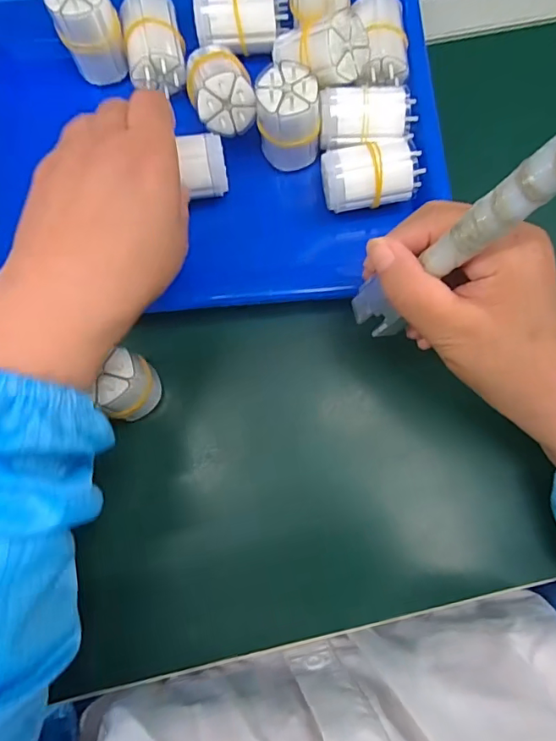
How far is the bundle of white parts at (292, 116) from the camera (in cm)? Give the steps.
Edge pixels: (284, 61), (292, 172)
Actual size ≈ 7.3 cm
Size in the image = sqrt((292 - 284)^2 + (172 - 61)^2) = 111 px
Focal length ≈ 500 px
Distance = focal length * actual size / size in the image = 500 * 7.3 / 111 = 32.9 cm
